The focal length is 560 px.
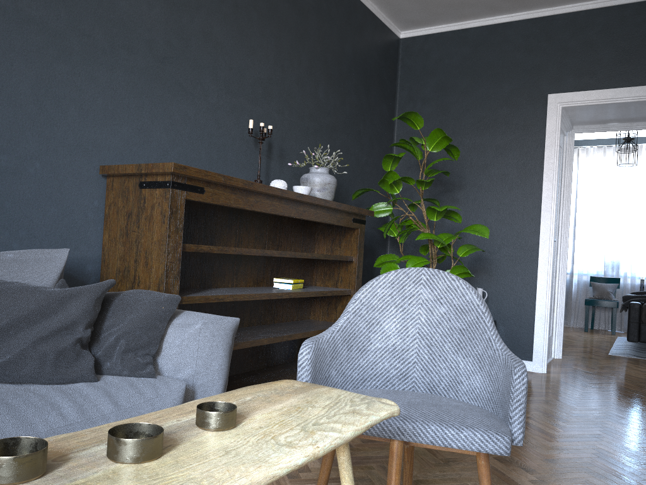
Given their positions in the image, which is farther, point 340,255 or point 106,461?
point 340,255

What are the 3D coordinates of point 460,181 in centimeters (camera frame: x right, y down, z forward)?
(122, -62, 497)

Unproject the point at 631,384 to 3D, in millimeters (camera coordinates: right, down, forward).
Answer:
(2375, 1021, 4303)

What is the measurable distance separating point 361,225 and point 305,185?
53cm

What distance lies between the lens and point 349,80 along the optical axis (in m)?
4.49

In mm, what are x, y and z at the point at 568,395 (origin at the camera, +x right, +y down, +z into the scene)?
(1657, 970, 3783)

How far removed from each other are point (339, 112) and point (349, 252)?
119 cm

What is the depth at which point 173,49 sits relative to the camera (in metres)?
2.86

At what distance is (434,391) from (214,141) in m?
1.98

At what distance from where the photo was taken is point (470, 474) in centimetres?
222

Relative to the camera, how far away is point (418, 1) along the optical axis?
466 centimetres

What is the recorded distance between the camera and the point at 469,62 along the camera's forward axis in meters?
4.97

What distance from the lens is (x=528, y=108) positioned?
470 cm

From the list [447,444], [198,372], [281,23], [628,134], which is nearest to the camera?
[447,444]

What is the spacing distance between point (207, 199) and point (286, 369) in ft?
4.96

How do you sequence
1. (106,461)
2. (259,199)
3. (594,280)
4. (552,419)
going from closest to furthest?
(106,461) < (259,199) < (552,419) < (594,280)

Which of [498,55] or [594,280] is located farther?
[594,280]

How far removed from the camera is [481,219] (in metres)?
4.86

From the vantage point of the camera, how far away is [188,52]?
2.95m

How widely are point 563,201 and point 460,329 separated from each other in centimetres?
408

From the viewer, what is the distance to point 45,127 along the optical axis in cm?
228

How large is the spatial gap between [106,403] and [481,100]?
14.0 ft

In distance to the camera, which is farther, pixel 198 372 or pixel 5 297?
pixel 198 372
